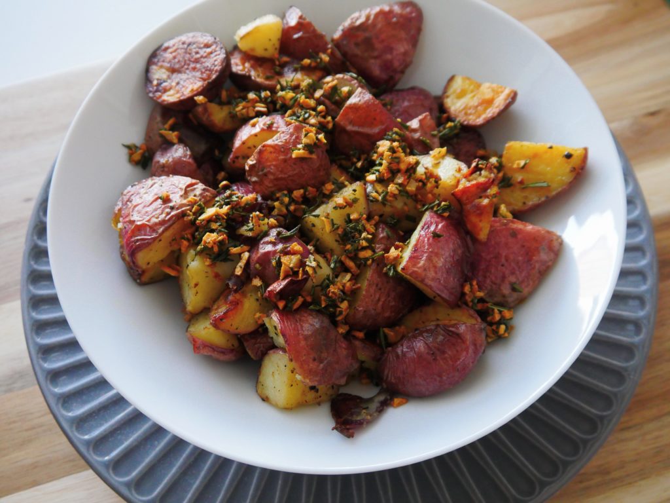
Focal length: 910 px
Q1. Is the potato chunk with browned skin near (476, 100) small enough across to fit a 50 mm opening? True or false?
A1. true

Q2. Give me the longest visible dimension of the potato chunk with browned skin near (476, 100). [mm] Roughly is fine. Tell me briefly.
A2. Best guess, 32 mm.

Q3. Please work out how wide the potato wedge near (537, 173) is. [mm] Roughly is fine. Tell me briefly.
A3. Approximately 26 mm.

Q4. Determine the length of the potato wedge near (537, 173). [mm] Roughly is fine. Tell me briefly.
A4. About 44 mm.

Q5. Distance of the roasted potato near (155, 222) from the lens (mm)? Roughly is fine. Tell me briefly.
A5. About 355 mm from the camera.

